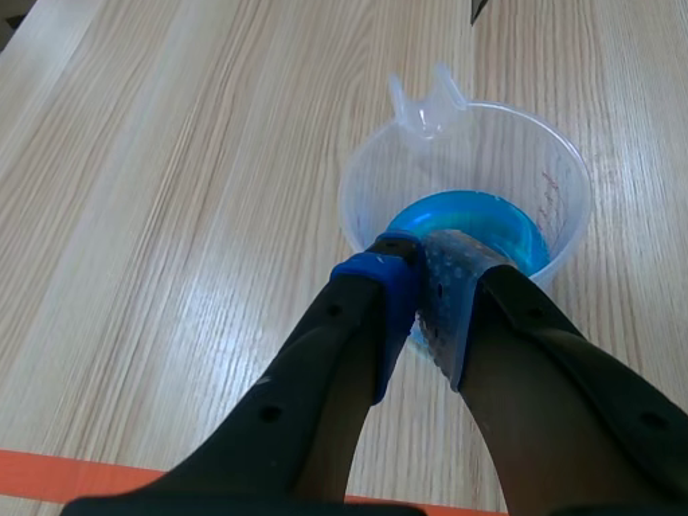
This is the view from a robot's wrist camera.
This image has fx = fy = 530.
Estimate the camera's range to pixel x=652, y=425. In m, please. Around 0.064 m.
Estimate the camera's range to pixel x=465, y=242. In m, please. Around 0.118 m.
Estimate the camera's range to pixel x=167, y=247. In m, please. Around 0.318 m.
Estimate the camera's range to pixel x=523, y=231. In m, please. Around 0.244 m.
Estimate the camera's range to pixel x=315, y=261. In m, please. Around 0.294 m.
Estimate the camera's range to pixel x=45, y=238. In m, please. Around 0.340 m.
